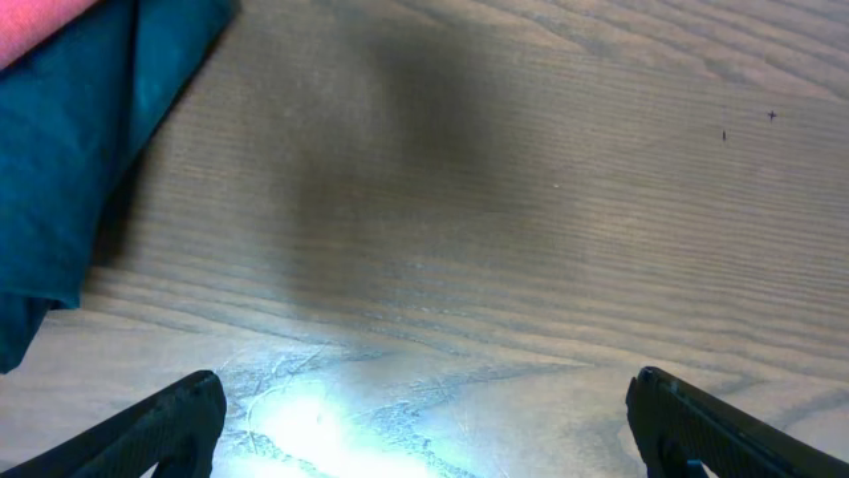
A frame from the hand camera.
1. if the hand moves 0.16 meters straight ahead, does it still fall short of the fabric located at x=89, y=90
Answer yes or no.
No.
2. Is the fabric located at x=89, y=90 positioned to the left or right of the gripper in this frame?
left
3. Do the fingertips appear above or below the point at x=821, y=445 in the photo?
Above.
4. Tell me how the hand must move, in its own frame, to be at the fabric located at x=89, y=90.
Left 0.128 meters, then up 0.052 meters, then forward 0.099 meters.
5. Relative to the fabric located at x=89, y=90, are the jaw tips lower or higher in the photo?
Lower.
